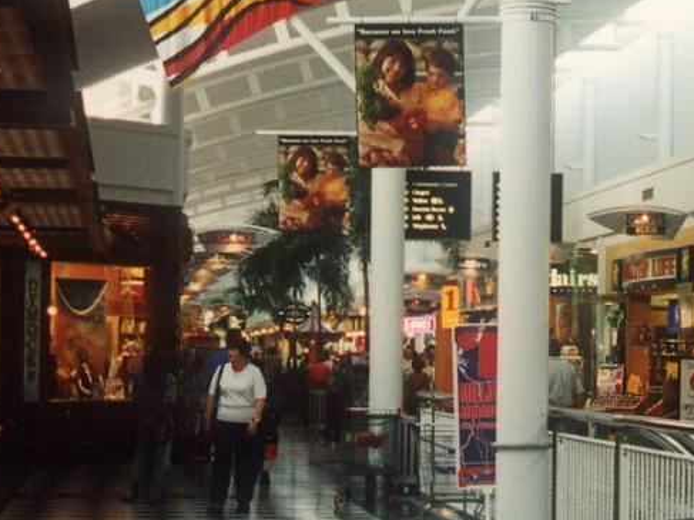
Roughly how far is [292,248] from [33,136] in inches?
1123

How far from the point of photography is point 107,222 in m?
26.8

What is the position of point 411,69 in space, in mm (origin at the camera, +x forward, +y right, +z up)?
(17554, 584, 1736)

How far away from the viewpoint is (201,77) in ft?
111

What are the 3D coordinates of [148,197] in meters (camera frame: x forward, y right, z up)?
(27.77, -2.80, 0.89)

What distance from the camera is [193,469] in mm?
26147

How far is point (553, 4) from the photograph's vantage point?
13.9 m

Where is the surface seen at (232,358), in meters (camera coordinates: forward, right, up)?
(19.12, -1.12, -0.97)

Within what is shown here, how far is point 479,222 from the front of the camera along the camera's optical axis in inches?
1836

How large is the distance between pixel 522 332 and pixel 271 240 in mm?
32614

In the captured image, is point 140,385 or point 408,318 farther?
point 408,318

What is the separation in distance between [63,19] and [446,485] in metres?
9.32

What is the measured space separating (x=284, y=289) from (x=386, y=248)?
2265 cm

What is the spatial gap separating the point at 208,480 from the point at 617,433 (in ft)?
39.9

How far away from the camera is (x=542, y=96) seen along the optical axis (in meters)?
13.8

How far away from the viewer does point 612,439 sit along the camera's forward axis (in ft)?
40.9

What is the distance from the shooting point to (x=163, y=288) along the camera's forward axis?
27746 millimetres

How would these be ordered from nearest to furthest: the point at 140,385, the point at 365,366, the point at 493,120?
the point at 140,385, the point at 365,366, the point at 493,120

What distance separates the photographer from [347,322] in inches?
2273

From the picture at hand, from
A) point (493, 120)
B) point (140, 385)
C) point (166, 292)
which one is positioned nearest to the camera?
point (140, 385)

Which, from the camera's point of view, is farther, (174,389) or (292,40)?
(292,40)

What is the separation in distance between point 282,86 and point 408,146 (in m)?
21.3

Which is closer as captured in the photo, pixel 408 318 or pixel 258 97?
pixel 408 318
